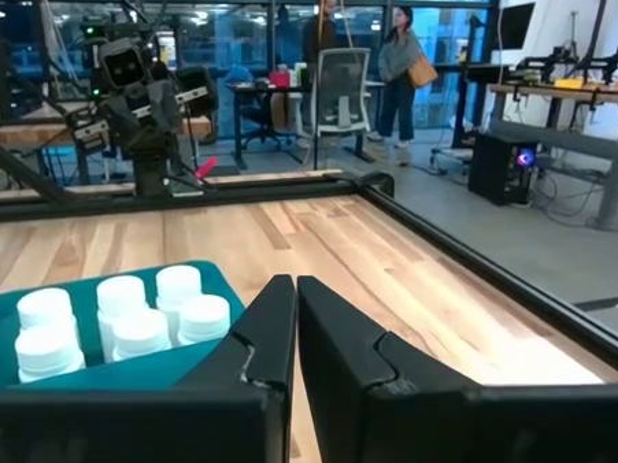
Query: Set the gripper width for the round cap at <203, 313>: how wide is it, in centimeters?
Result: approx. 3.4 cm
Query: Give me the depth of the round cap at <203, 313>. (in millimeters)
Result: approx. 314 mm
